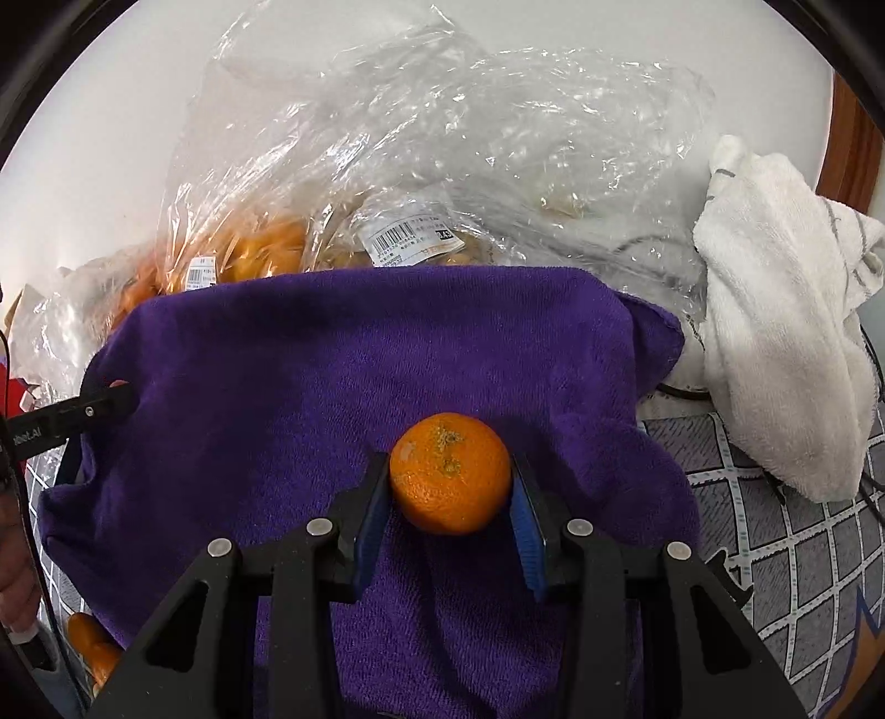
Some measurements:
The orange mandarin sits 3.8 in from the camera.
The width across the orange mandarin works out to 1.5 in.
